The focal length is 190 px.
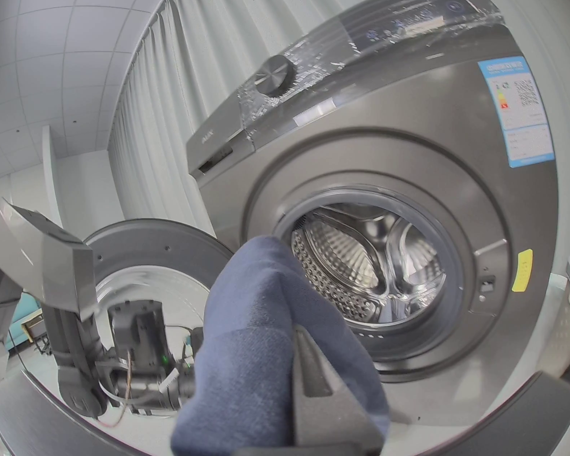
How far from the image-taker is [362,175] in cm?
21.8

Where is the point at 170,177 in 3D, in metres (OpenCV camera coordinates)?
(-0.991, -0.436, 1.437)

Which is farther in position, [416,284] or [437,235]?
[416,284]

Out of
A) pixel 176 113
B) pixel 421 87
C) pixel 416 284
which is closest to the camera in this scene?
pixel 421 87

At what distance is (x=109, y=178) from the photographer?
2732 millimetres

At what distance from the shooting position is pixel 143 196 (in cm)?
197.3

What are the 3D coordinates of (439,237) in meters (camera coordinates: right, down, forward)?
(0.178, 0.011, 0.182)

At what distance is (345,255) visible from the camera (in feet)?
1.902

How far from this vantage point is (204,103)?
0.971 m

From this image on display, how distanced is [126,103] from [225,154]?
113.82 inches

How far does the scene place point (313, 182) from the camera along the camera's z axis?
10.23 inches

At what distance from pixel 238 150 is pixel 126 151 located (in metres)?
2.926

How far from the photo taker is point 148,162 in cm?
163.6

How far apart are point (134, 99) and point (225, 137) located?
2511 millimetres

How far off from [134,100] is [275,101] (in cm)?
262.5

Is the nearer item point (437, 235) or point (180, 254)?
point (437, 235)

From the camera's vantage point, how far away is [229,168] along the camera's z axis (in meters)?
0.331

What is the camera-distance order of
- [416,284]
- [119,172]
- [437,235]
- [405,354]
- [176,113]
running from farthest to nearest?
[119,172] → [176,113] → [416,284] → [405,354] → [437,235]

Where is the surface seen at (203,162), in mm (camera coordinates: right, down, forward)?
(-168, -135, 354)

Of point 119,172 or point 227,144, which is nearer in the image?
point 227,144

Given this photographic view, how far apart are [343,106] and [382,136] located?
56 mm

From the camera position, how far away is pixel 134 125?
169.8 centimetres

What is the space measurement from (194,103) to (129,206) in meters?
2.529
